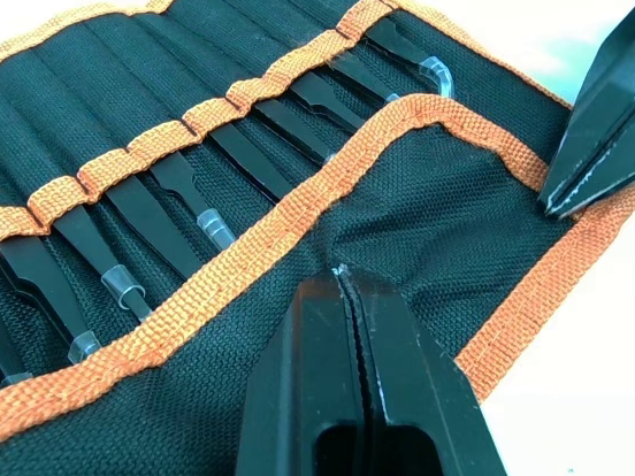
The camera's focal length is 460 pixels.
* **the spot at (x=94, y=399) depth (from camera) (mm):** 79
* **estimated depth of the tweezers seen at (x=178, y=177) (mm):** 115
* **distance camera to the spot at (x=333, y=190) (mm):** 110
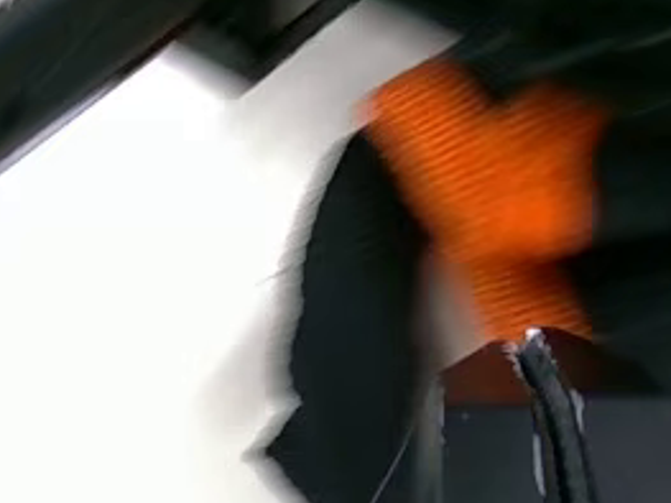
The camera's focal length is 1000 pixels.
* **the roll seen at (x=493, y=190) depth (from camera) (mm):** 111
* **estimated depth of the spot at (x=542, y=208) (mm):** 108
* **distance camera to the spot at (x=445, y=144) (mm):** 116
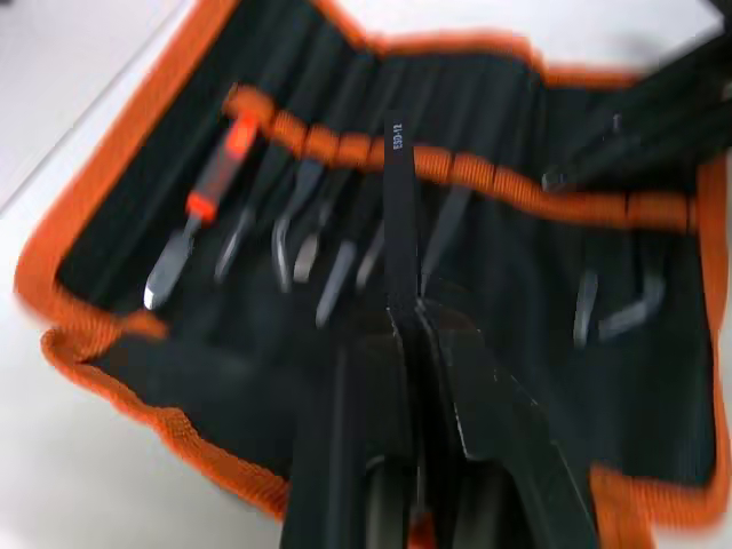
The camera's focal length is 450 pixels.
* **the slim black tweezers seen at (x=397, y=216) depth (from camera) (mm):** 115
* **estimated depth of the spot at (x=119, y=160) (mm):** 175
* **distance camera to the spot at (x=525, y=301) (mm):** 147
